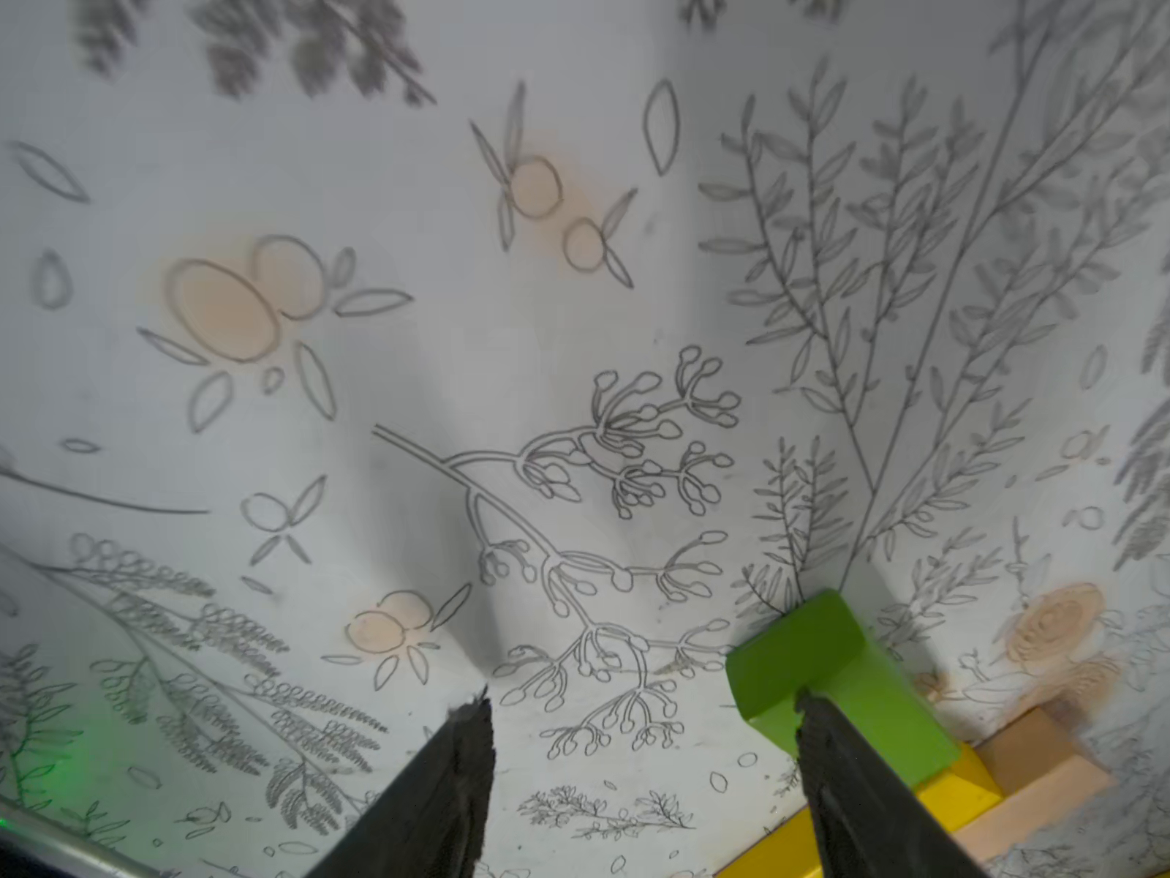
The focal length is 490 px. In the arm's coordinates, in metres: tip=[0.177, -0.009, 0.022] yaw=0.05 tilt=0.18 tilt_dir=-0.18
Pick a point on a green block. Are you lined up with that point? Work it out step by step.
Green block: at (814, 650)
Going straight down, the gripper lands at: (622, 652)
Gap right in the picture ≈ 0.039 m
Gap up in the picture ≈ 0.004 m
Picture right, in the arm's axes = (cos(yaw), sin(yaw)) = (cos(0.05), sin(0.05)) = (0.999, 0.050)
Picture up, in the arm's axes = (-sin(yaw), cos(yaw)) = (-0.050, 0.999)
Move = gap right · picture right + gap up · picture up = 0.039 · (0.999, 0.050) + 0.004 · (-0.050, 0.999) = (0.039, 0.006) m
Target = tip + move = (0.177, -0.009) + (0.039, 0.006) = (0.216, -0.003) m
Distance to move = √(0.039² + 0.006²) = 0.039 m
Lined up (within 0.02 m)? 0.039 ≥ 0.02, so no
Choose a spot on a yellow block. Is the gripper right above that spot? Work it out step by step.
Yellow block: at (961, 794)
Going straight down, the gripper lands at: (622, 652)
Gap right in the picture ≈ 0.092 m
Gap up in the picture ≈ -0.058 m
Picture right, in the arm's axes = (cos(yaw), sin(yaw)) = (cos(0.05), sin(0.05)) = (0.999, 0.050)
Picture up, in the arm's axes = (-sin(yaw), cos(yaw)) = (-0.050, 0.999)
Move = gap right · picture right + gap up · picture up = 0.092 · (0.999, 0.050) + (-0.058) · (-0.050, 0.999) = (0.095, -0.053) m
Target = tip + move = (0.177, -0.009) + (0.095, -0.053) = (0.272, -0.062) m
Distance to move = √(0.095² + (-0.053)²) = 0.109 m
Lined up (within 0.02 m)? 0.109 ≥ 0.02, so no
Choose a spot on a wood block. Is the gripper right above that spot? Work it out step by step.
Wood block: at (1044, 770)
Going straight down, the gripper lands at: (622, 652)
Gap right in the picture ≈ 0.119 m
Gap up in the picture ≈ -0.056 m
Picture right, in the arm's axes = (cos(yaw), sin(yaw)) = (cos(0.05), sin(0.05)) = (0.999, 0.050)
Picture up, in the arm's axes = (-sin(yaw), cos(yaw)) = (-0.050, 0.999)
Move = gap right · picture right + gap up · picture up = 0.119 · (0.999, 0.050) + (-0.056) · (-0.050, 0.999) = (0.122, -0.050) m
Target = tip + move = (0.177, -0.009) + (0.122, -0.050) = (0.299, -0.059) m
Distance to move = √(0.122² + (-0.050)²) = 0.132 m
Lined up (within 0.02 m)? 0.132 ≥ 0.02, so no
